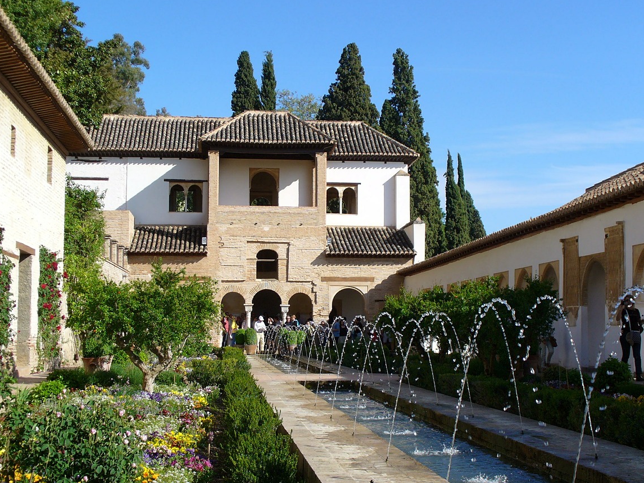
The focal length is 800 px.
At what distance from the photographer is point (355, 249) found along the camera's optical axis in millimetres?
29841

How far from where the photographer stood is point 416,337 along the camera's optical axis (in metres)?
17.5

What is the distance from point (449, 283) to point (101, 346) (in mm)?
13498

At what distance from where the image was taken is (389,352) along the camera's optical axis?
2001 centimetres

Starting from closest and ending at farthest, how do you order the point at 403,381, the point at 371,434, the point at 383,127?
the point at 371,434, the point at 403,381, the point at 383,127

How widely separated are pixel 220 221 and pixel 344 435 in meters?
21.9

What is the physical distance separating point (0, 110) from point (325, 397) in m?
7.02

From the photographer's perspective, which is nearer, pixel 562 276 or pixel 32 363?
pixel 32 363

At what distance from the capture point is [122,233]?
28.1 m

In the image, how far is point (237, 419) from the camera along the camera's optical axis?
6974mm

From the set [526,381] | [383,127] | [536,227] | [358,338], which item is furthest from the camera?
[383,127]

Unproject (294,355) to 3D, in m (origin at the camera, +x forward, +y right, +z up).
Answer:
(26.72, -0.93, -3.82)

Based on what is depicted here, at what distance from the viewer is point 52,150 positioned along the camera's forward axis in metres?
16.1

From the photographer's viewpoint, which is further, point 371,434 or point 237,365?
point 237,365

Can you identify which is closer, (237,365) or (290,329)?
(237,365)

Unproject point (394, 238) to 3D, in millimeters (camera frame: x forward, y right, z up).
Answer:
(30868, 2790, 119)

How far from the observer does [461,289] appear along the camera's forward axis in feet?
50.9

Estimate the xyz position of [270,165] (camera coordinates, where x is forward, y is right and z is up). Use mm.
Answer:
(30738, -1970, 2897)

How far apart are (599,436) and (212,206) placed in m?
22.4

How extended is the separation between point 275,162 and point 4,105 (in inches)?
729

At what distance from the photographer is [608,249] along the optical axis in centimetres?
1534

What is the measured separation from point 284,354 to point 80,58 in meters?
11.4

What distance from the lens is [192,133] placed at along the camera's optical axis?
1261 inches
